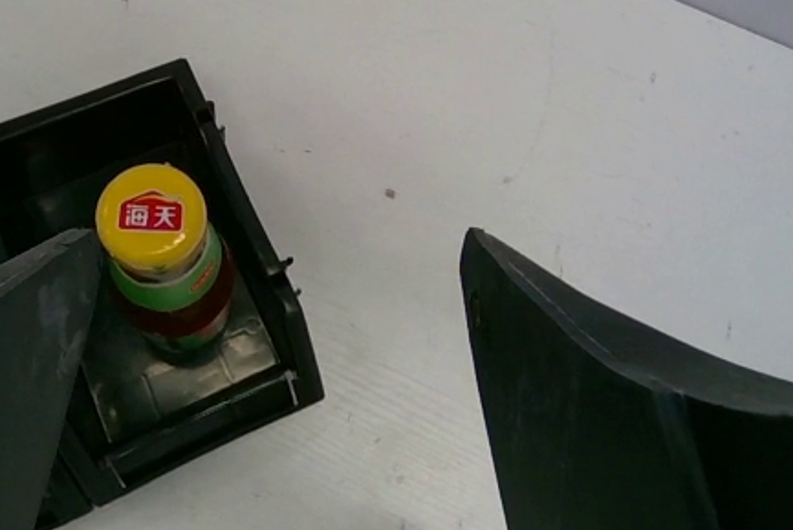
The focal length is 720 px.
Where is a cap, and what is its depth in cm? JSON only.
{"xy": [151, 213], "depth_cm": 21.6}
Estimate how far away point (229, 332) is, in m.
0.392
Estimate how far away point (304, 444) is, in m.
0.379
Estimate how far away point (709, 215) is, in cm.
44.6
